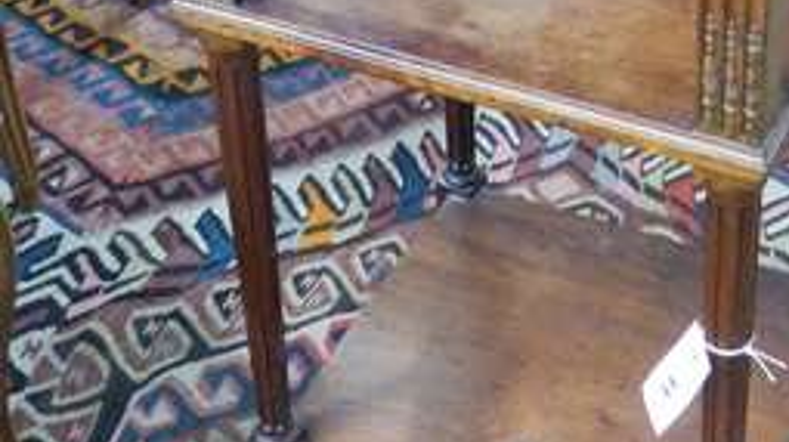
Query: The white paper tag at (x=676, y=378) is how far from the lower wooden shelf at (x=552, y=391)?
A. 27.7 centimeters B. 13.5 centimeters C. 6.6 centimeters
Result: A
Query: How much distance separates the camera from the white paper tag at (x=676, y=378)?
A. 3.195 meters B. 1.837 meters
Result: B
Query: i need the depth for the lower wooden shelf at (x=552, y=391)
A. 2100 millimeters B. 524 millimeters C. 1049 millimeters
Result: A
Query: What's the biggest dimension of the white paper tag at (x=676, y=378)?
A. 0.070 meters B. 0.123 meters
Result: A
